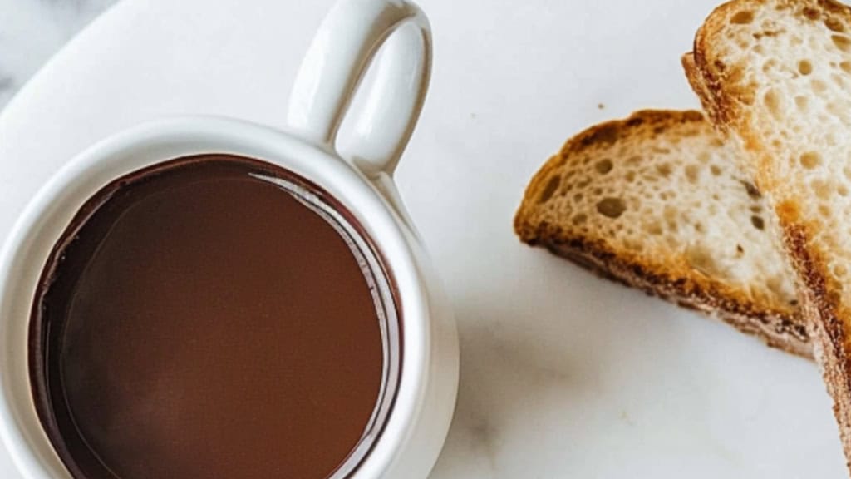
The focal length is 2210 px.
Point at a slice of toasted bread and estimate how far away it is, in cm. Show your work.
Position in the image: (667, 222)
Edges: (553, 155), (799, 299)
Size in the image = sqrt((799 - 553)^2 + (299 - 155)^2) = 285 px
Real size ≈ 5.6 cm
Distance from the camera = focal length * real size / size in the image = 2210 * 5.6 / 285 = 43.4 cm
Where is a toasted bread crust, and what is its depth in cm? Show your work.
Position in the image: (666, 259)
Edges: (543, 166), (806, 355)
Size in the image = sqrt((806 - 543)^2 + (355 - 166)^2) = 324 px
Real size ≈ 6.3 cm
Distance from the camera = focal length * real size / size in the image = 2210 * 6.3 / 324 = 43.0 cm
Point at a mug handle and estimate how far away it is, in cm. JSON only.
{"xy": [349, 69], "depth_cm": 39.0}
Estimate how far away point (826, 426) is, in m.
0.437
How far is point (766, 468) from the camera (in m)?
0.436
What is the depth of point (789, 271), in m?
0.431
